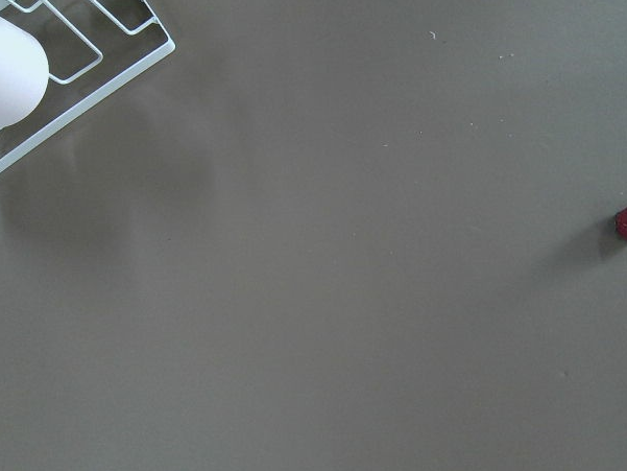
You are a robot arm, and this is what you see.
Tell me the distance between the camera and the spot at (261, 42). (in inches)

16.8

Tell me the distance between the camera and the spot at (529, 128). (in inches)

16.1

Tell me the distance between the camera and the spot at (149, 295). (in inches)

16.1

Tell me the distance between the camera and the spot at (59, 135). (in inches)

16.8

